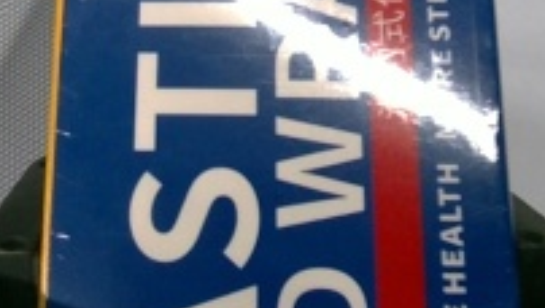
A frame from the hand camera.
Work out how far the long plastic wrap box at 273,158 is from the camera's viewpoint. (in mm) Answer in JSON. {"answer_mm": 71}
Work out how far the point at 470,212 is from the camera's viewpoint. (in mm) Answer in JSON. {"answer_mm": 70}
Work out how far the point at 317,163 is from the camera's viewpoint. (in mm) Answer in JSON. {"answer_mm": 71}
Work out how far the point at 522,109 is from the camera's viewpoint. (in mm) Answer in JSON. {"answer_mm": 255}
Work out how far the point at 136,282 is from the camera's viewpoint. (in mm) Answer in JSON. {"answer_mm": 68}
